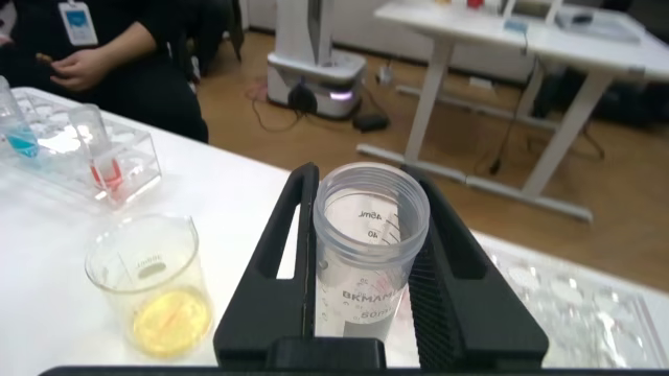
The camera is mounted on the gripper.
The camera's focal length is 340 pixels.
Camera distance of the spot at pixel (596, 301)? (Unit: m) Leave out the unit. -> 0.301
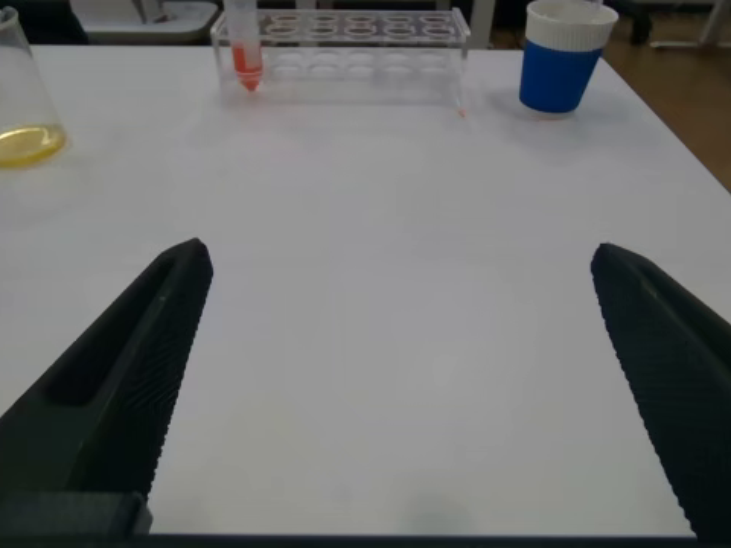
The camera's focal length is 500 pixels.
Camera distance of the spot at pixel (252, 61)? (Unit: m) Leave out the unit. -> 0.476
